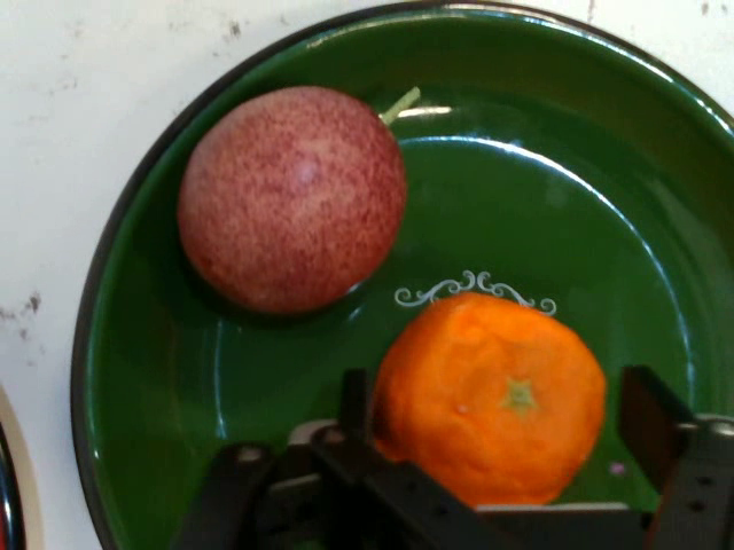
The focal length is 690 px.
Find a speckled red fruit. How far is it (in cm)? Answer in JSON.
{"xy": [294, 195], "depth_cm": 17.4}
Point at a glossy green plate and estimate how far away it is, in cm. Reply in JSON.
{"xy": [551, 173], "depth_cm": 24.1}
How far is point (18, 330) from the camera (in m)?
0.216
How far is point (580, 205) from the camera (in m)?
0.239
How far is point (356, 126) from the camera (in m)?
0.185
